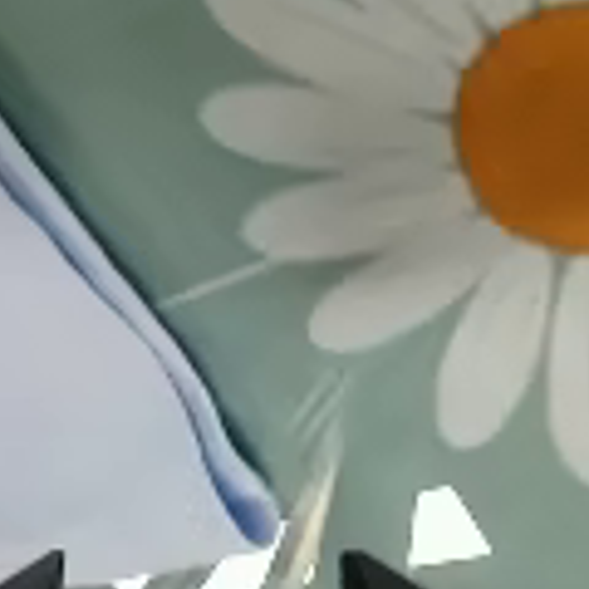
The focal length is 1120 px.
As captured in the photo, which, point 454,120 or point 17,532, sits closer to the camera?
point 454,120

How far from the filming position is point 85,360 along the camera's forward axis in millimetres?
238

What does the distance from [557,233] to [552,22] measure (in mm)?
32

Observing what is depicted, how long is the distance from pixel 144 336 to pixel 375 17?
82 mm

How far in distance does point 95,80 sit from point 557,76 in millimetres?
81

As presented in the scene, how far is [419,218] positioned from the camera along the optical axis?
7.34 inches

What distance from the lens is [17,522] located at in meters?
0.27

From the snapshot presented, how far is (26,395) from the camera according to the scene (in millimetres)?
250

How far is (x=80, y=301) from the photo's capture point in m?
0.23

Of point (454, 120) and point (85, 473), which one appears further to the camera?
point (85, 473)

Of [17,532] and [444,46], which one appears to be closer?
[444,46]

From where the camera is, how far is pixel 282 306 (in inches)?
8.17

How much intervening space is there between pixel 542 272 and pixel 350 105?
0.04 metres

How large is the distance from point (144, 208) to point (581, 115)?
8.2 cm

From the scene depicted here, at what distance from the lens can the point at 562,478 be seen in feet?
0.66

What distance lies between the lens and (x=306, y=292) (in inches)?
8.01

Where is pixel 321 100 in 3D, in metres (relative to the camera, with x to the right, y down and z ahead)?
(0.004, -0.031, 0.184)

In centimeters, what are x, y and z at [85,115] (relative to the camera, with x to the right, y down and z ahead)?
(-3.8, -3.3, 20.6)

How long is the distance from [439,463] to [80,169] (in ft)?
0.29

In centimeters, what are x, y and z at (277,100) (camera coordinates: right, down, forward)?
(-0.3, -3.2, 18.7)

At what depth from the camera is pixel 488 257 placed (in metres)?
0.18
